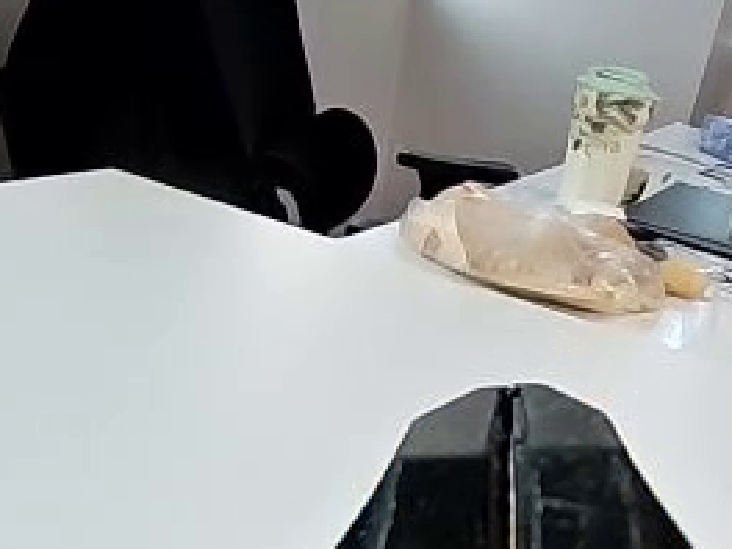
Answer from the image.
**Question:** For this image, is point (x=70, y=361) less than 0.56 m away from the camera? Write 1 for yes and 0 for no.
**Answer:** 1

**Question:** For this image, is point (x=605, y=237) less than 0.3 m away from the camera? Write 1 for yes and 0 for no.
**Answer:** 0

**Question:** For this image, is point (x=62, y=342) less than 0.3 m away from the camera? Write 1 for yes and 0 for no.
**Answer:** 0

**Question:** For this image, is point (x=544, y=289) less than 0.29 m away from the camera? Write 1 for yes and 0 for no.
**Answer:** 0

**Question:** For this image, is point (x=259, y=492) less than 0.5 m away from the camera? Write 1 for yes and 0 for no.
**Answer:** 1

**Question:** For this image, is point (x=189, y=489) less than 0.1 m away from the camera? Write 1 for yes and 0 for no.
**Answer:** 0

